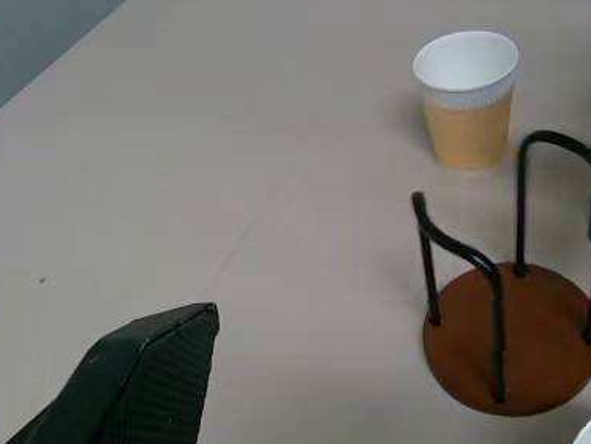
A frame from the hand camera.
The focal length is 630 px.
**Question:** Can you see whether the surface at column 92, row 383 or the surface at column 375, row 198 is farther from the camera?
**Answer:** The surface at column 375, row 198 is the farther one.

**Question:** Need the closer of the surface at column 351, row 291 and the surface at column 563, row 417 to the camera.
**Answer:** Going with the surface at column 563, row 417.

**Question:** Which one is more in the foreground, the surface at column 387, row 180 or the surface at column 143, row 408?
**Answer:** The nearer one is the surface at column 143, row 408.

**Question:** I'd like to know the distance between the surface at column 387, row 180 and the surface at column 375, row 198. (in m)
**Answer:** Estimated: 0.020 meters.

